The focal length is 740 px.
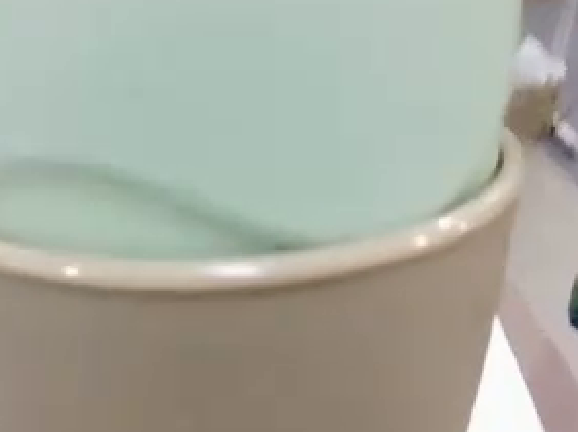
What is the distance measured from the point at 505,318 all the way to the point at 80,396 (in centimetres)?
67.1

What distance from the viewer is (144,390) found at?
6.6cm

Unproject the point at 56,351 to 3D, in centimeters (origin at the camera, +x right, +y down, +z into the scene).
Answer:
(-2.1, 1.3, 6.5)

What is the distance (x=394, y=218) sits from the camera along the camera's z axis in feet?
0.219

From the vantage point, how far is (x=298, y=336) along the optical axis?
2.54 inches

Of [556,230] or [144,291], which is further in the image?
[556,230]

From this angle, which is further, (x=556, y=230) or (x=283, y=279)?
(x=556, y=230)

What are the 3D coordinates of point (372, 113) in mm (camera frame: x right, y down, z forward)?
(7, -9, 62)

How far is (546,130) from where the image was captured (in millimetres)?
2463

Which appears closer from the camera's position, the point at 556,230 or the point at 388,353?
the point at 388,353

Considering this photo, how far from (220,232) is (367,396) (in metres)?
0.023

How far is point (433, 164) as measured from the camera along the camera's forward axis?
67mm

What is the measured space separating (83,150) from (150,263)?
1.1cm

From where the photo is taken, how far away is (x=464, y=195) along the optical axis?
0.239ft

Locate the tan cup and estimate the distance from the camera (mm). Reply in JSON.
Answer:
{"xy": [216, 414], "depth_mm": 67}

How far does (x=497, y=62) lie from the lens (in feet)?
0.231

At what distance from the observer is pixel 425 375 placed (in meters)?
0.075
